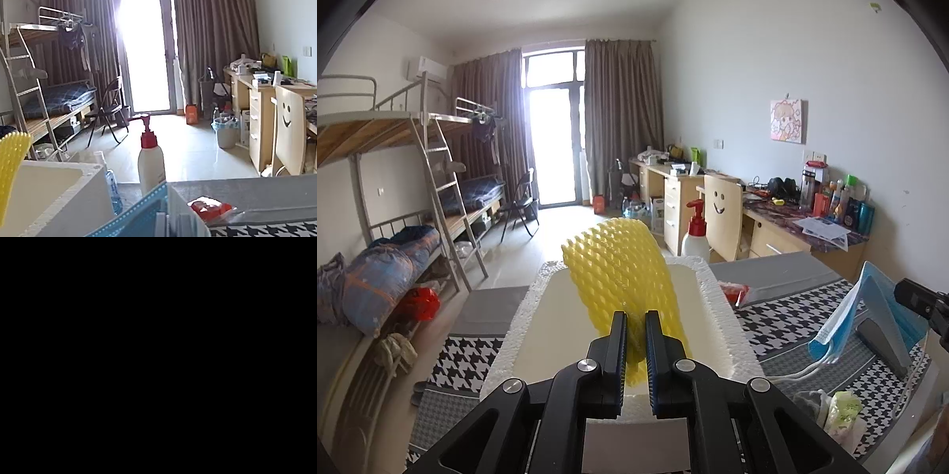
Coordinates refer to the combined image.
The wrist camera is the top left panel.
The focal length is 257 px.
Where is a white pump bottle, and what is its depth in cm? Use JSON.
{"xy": [151, 158], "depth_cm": 39.3}
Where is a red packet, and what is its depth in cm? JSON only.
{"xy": [209, 207], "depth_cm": 44.2}
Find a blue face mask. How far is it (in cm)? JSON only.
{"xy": [121, 234], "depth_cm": 15.1}
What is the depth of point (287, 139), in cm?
116.4
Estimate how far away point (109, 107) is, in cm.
316.6
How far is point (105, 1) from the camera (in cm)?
322.7
